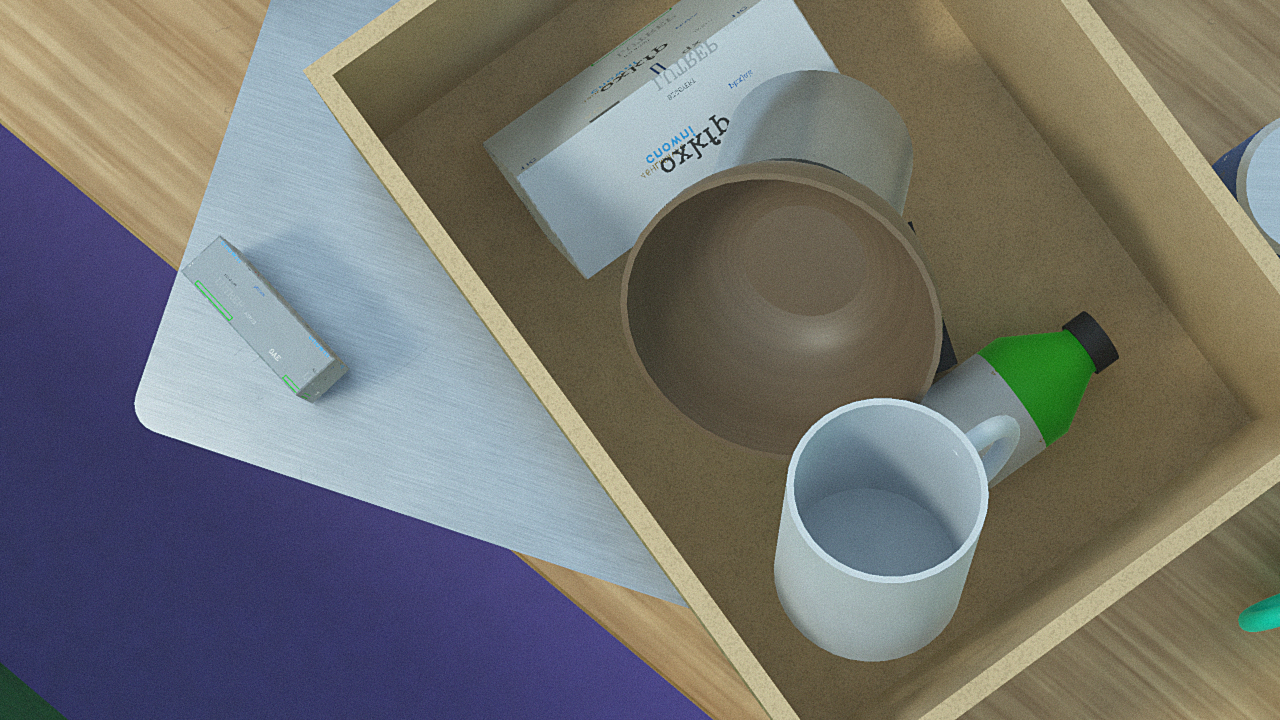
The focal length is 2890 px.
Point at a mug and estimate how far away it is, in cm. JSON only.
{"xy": [883, 521], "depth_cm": 133.8}
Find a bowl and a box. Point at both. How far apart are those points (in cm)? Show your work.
Bowl: pixel (779, 304), depth: about 135.2 cm
Box: pixel (265, 320), depth: about 141.8 cm
Offset in the image plane: about 24.9 cm
Depth offset = 141.8 - 135.2 = 6.6 cm
Straight-line distance = sqrt(offset in the image plane^2 + depth offset^2) = sqrt(24.9^2 + 6.6^2) = 25.8 cm
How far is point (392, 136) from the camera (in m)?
1.497
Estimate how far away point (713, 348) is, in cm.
135.0
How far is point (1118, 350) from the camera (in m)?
1.490
